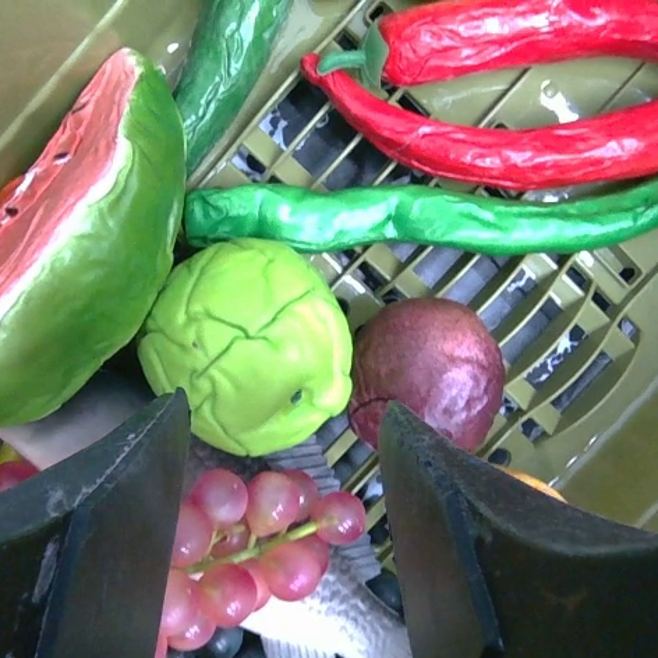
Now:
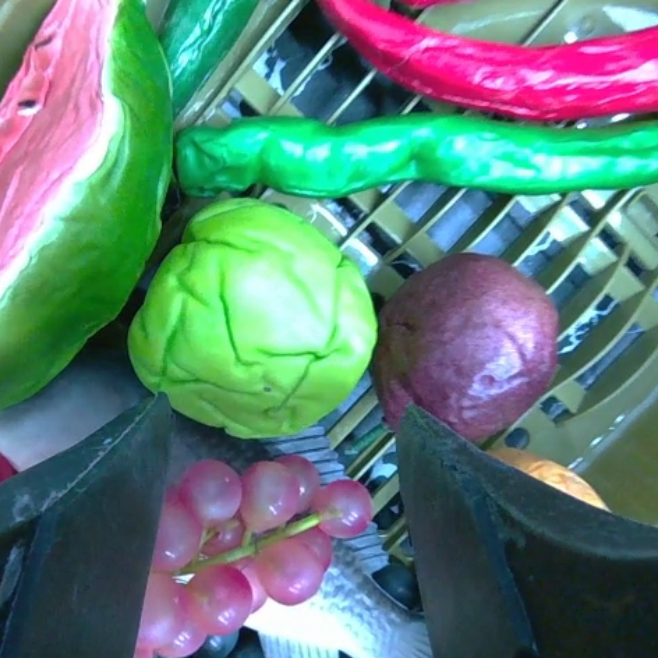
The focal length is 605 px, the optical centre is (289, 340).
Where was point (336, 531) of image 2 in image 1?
[332, 538]
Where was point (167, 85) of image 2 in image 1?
[181, 139]
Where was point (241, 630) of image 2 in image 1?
[245, 634]
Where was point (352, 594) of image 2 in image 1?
[347, 599]
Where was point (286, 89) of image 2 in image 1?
[288, 145]
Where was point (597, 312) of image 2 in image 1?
[570, 343]
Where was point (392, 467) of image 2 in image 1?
[385, 485]
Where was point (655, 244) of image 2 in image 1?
[619, 281]
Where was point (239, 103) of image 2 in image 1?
[246, 157]
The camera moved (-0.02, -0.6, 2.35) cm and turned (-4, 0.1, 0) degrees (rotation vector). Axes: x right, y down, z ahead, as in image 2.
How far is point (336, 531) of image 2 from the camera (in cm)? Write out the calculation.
Same point in image 1: (332, 538)
Lens distortion: small
With the camera's turn undone = (332, 538) rotated by (4, -0.1, 0) degrees = (330, 492)
Disparity in y = 492 - 531 = -39 px
Pixels from centre = 492 - 340 = 152 px
Depth = (focal length * move down - pixels from centre * move ahead) / disparity = (605 * (-0.6) - 152 * 2.35) / (-39) = (-363 - 357.2) / (-39) = -720.2 / (-39) = 18.5 cm
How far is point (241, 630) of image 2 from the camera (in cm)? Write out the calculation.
Same point in image 1: (245, 634)
Lens distortion: small
With the camera's turn undone = (245, 634) rotated by (4, -0.1, 0) degrees = (245, 583)
Disparity in y = 583 - 630 = -47 px
Pixels from centre = 583 - 340 = 243 px
Depth = (focal length * move down - pixels from centre * move ahead) / disparity = (605 * (-0.6) - 243 * 2.35) / (-47) = (-363 - 571.05) / (-47) = -934.05 / (-47) = 19.9 cm
